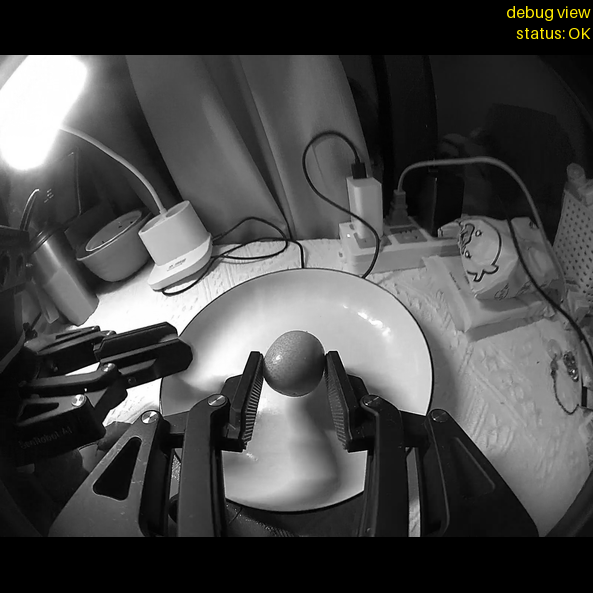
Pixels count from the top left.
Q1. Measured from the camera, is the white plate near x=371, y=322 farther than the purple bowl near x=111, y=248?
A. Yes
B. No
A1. B.

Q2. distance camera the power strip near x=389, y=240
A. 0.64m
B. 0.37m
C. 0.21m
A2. C.

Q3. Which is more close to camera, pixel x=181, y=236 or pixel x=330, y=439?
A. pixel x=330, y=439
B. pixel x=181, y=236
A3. A.

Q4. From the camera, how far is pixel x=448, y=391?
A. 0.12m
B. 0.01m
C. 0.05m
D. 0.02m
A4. A.

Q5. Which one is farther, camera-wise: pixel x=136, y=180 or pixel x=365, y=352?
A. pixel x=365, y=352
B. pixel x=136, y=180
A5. B.

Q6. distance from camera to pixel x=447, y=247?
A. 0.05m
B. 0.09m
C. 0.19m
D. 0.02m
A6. C.

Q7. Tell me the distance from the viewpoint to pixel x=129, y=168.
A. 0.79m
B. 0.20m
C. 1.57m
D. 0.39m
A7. B.

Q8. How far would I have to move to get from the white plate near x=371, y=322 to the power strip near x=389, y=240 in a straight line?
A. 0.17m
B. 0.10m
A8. B.

